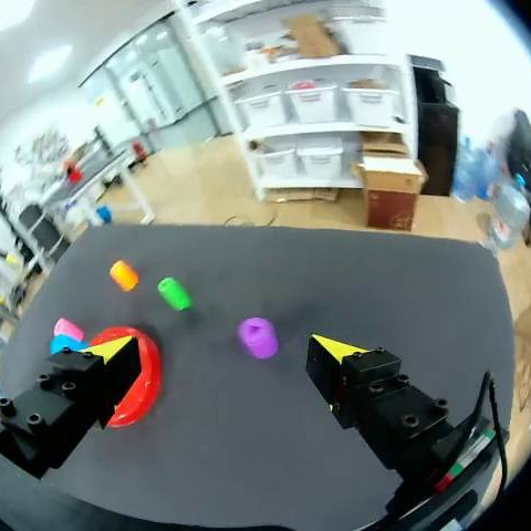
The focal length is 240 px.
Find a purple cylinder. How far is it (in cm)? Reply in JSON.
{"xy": [258, 336], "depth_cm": 23.9}
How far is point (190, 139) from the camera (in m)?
4.081
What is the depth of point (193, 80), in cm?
323.7
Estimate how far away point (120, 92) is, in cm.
348.4
